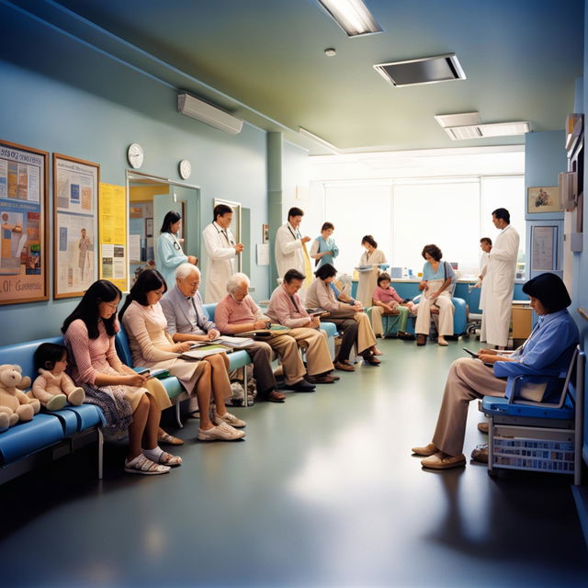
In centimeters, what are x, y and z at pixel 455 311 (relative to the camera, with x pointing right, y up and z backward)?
(259, -29, -959)

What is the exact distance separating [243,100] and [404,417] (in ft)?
13.8

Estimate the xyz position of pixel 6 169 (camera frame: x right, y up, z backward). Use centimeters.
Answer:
(-199, 86, -413)

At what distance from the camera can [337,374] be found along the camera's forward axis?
6.81m

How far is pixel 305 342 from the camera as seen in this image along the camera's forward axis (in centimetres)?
606

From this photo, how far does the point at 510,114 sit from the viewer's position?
7902 mm

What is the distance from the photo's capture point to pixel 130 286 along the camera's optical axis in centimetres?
582

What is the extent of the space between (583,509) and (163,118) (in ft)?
16.6

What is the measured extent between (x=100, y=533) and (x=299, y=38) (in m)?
4.04

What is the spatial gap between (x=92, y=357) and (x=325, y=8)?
2966mm

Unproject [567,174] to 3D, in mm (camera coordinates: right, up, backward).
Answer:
(2009, 881, -4391)

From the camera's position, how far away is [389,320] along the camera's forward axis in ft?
32.8

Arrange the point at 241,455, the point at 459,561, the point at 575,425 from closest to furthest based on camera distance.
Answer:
the point at 459,561
the point at 575,425
the point at 241,455

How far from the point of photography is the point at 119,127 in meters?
5.39

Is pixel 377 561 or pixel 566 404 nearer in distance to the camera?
pixel 377 561

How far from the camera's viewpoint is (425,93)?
22.1 ft

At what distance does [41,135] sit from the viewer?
4469mm

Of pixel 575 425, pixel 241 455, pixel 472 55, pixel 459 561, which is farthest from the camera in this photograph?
pixel 472 55

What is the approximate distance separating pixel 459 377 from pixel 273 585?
187 cm

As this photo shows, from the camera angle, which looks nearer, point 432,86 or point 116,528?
point 116,528

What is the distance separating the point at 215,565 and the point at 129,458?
135cm

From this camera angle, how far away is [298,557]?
2.62 metres

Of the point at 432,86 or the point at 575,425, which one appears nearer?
the point at 575,425
